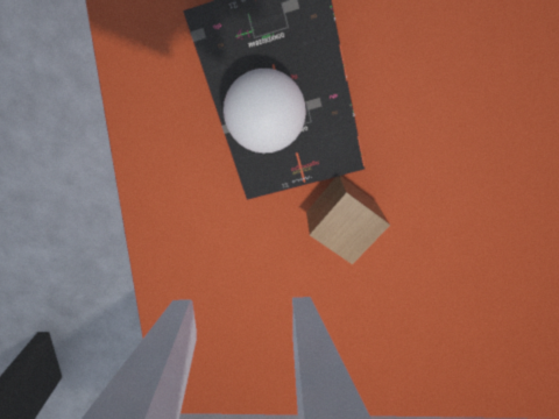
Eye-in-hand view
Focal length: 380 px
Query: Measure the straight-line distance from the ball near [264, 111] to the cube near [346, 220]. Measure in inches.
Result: 5.0 inches
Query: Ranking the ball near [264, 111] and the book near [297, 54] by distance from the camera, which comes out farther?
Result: The book
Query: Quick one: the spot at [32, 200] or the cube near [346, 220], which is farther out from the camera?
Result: The spot at [32, 200]
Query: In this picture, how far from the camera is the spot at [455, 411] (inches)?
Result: 20.3 inches
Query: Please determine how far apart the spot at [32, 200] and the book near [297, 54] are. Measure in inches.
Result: 47.4 inches
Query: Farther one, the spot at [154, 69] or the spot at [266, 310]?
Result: The spot at [266, 310]
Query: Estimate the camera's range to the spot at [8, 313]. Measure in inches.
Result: 54.8 inches
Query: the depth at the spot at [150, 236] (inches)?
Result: 16.2 inches
